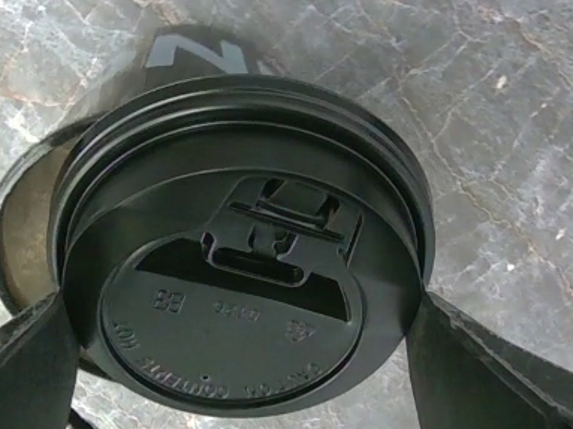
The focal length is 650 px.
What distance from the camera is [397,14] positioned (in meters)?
0.24

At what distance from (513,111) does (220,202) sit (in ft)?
0.57

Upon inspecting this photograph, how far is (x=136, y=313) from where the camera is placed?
0.438 feet

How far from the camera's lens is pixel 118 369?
14.3cm

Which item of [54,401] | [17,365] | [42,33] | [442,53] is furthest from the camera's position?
[442,53]

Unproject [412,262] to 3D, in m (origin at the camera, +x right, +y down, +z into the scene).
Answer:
(0.025, 0.010, 0.132)

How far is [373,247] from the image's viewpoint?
129 mm

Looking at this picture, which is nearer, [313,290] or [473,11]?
[313,290]

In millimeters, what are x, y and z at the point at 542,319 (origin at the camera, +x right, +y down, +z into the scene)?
(114, 47, 294)

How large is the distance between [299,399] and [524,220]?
0.16m

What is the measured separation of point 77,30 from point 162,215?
0.436 feet

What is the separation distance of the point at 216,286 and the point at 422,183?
0.159 feet

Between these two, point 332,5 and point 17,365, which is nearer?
point 17,365

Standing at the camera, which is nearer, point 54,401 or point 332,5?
point 54,401

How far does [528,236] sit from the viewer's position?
277mm

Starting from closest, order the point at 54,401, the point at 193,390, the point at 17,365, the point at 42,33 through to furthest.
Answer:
the point at 17,365 < the point at 54,401 < the point at 193,390 < the point at 42,33

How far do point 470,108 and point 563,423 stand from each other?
0.19m

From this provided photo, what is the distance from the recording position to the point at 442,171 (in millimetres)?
261

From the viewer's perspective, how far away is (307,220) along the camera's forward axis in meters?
0.13

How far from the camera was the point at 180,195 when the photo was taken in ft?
0.39

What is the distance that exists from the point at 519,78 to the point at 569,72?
0.02 metres

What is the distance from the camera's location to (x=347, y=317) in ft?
0.46

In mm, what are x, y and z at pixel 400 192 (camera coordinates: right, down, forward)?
(23, -4, 133)
